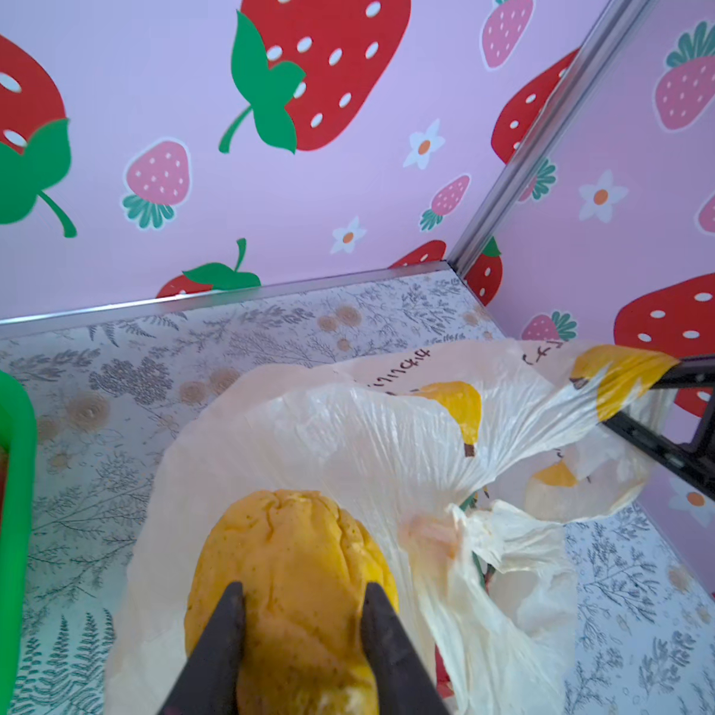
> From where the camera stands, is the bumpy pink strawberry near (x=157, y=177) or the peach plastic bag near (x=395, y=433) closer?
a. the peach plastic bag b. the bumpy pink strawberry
a.
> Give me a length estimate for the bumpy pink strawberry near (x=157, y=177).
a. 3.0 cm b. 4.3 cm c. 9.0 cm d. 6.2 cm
c.
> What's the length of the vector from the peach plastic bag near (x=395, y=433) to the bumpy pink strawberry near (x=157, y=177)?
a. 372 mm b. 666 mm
a.
